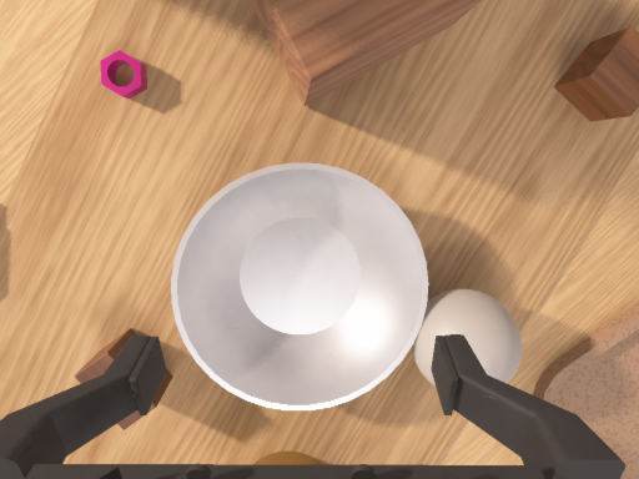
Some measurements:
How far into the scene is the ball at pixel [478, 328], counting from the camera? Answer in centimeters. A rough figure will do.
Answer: The ball at pixel [478, 328] sits about 21 centimeters away.
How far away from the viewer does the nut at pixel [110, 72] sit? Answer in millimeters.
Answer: Depth: 221 millimeters.
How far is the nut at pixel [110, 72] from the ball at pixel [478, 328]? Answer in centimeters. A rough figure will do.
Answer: Best guess: 22 centimeters.
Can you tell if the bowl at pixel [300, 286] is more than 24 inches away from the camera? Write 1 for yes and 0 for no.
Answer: 0
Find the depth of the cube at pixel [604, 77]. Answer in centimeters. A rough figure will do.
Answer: Close to 21 centimeters.
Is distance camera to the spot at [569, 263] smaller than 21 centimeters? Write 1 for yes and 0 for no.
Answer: 0
